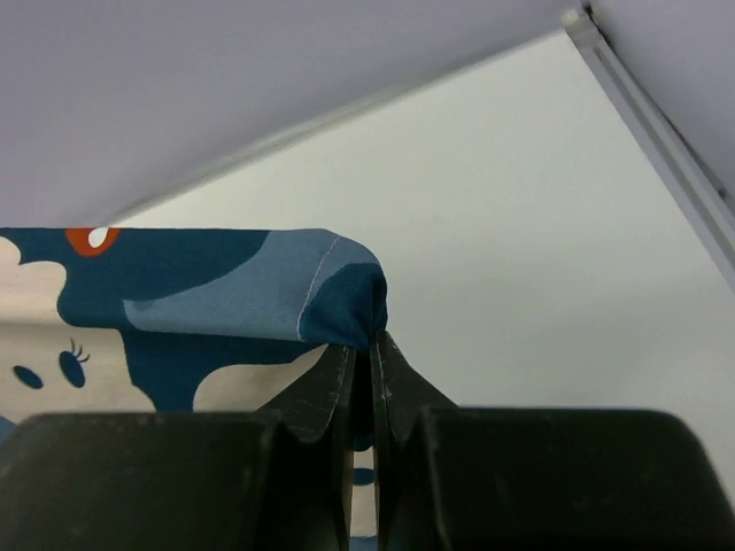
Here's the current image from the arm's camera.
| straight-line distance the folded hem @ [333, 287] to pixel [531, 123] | 53.5 centimeters |
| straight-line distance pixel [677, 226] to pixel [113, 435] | 54.2 centimeters |
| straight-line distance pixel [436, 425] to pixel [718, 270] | 50.5 centimeters |
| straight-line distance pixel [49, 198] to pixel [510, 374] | 83.8 centimeters |
